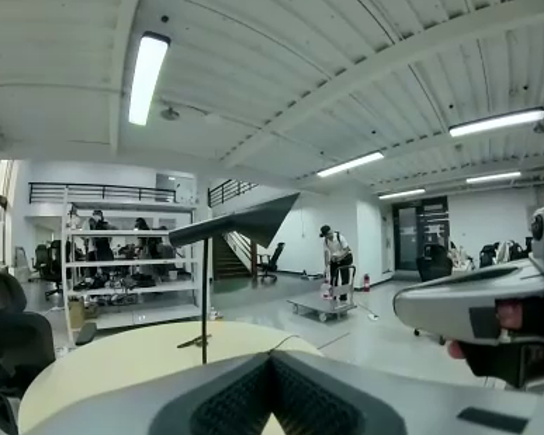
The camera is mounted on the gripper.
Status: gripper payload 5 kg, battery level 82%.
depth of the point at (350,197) Approx. 16.7ft
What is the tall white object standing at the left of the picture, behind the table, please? A shelving unit
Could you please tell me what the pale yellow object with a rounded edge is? A table
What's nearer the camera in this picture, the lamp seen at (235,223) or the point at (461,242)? The lamp seen at (235,223)
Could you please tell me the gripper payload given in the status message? 5 kg
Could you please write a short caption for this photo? Person with a cart in a workshop
